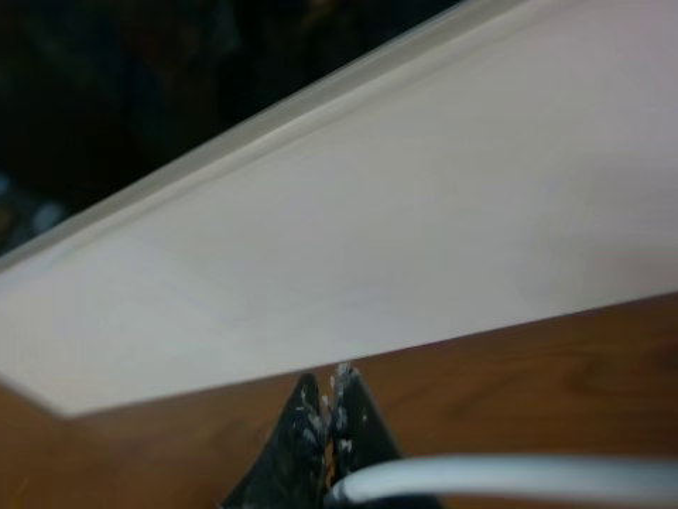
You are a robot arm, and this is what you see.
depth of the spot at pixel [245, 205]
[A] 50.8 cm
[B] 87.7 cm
[A] 50.8 cm
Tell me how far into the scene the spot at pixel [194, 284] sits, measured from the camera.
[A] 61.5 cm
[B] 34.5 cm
[A] 61.5 cm
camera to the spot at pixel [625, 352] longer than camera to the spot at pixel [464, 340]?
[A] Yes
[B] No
[B] No
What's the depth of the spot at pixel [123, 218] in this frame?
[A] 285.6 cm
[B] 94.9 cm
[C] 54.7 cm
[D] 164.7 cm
[C] 54.7 cm
